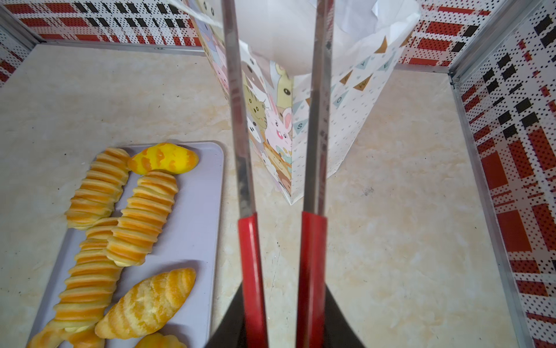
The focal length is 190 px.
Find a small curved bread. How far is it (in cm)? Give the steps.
Pixel: (149, 305)
Endpoints: (131, 288), (165, 323)
Size in the image = √((165 - 131)² + (323 - 288)²) = 49 px
Real size ≈ 6.7 cm
Distance = focal length × real size / size in the image = 190 × 6.7 / 49 = 26.0 cm
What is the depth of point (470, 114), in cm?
47.0
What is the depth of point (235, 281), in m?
0.32
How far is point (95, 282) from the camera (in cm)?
27.9
